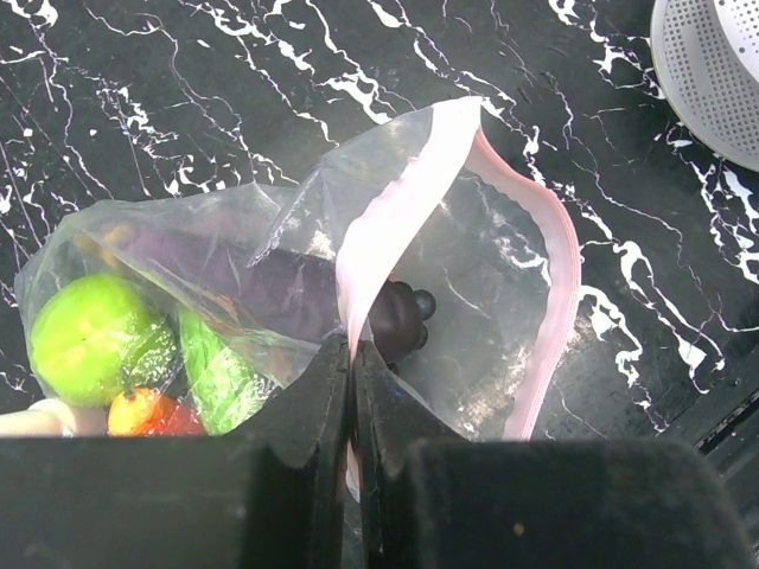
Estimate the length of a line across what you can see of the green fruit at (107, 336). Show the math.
Actual span ~ 7.2 cm
Edge pixels: (53, 388), (143, 302)
Span in the image = sqrt((143 - 53)**2 + (388 - 302)**2) = 124 px
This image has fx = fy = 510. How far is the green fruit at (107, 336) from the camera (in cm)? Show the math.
Distance from the camera = focal length * actual span / span in the image = 510 * 7.2 / 124 = 29.6 cm
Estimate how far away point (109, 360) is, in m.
0.30
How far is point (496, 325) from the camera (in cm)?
34.4
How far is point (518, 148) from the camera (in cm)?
35.4
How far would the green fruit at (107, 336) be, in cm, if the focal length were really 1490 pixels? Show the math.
Distance from the camera = focal length * actual span / span in the image = 1490 * 7.2 / 124 = 86.5 cm
